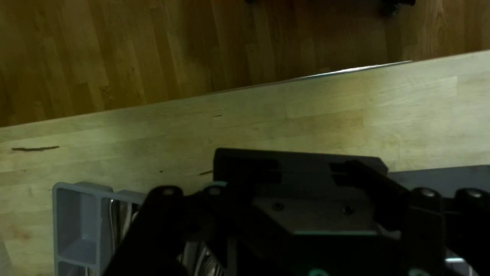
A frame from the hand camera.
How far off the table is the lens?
35.5 cm.
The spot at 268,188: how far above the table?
22.0 cm.
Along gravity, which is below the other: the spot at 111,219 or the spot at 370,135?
The spot at 370,135.
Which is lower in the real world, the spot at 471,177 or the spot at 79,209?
The spot at 79,209.
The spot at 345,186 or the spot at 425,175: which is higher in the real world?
The spot at 345,186.
